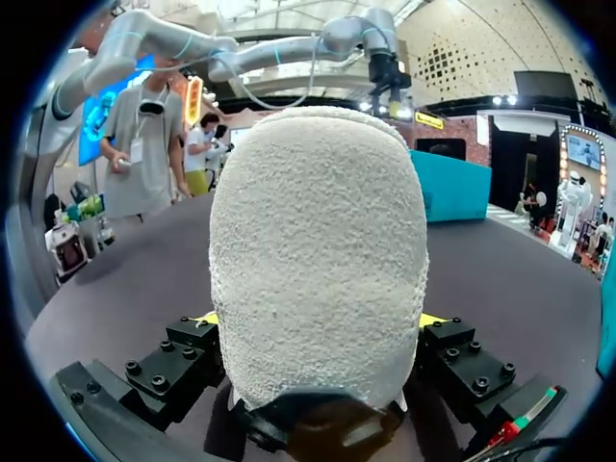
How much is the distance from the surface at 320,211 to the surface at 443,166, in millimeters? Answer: 394 mm
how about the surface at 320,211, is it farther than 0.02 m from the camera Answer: yes
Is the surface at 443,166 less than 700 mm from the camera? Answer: yes
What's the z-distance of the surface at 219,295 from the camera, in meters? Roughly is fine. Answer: 0.05 m
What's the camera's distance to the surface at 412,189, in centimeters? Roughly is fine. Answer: 5 cm
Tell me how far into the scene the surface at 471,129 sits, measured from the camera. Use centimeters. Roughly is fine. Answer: 449 cm
